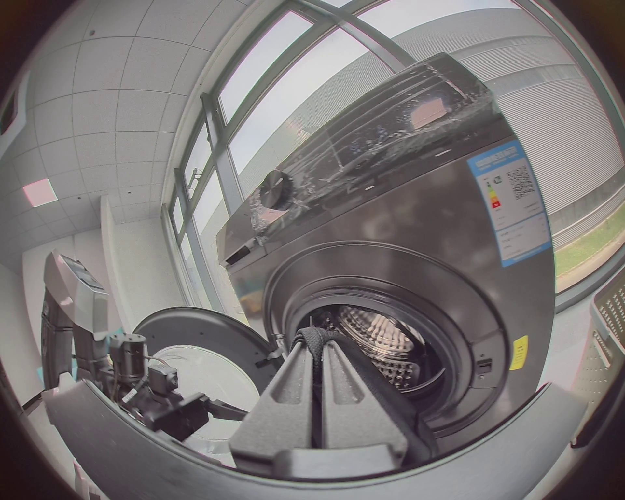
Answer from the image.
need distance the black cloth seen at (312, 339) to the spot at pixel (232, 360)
35.0 cm

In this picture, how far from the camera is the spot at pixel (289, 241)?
25.6 cm

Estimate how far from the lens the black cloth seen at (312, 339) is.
8.2 cm

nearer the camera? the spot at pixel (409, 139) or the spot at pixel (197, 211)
the spot at pixel (409, 139)

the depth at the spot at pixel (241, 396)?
27.5 cm

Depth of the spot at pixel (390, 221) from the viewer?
16.8 cm

